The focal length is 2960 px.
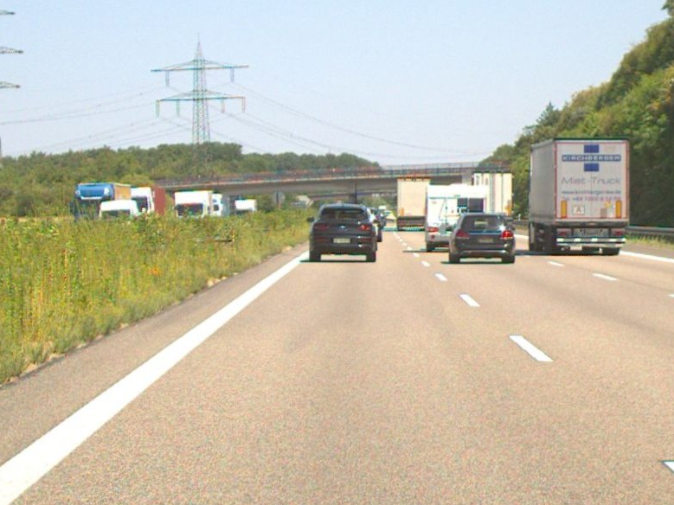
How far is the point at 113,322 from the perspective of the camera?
3416 cm

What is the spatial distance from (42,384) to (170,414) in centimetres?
408

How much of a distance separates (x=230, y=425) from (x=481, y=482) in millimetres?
4425

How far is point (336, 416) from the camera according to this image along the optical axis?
861 inches

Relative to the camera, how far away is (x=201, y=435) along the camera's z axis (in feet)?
65.2

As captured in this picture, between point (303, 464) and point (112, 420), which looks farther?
point (112, 420)

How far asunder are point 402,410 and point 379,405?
88cm

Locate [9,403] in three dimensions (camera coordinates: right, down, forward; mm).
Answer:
(-2514, 1153, 22800)

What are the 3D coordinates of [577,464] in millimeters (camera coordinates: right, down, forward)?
(1436, 1260, 17707)

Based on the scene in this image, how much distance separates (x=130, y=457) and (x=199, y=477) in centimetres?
136

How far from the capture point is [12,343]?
28.5m

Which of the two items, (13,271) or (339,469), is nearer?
(339,469)

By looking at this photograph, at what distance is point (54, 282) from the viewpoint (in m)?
32.6

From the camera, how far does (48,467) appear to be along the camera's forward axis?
679 inches

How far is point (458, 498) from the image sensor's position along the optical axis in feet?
51.3

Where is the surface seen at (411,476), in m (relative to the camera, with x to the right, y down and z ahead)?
(0.43, 1.27, 16.91)

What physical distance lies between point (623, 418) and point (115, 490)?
21.8 ft

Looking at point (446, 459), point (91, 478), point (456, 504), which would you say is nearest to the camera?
point (456, 504)

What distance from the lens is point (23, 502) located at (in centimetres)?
1530

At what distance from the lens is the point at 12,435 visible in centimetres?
1979

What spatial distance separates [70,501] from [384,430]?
5.14 metres

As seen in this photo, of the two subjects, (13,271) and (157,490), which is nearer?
(157,490)

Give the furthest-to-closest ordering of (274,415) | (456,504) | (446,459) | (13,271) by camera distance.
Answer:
(13,271), (274,415), (446,459), (456,504)
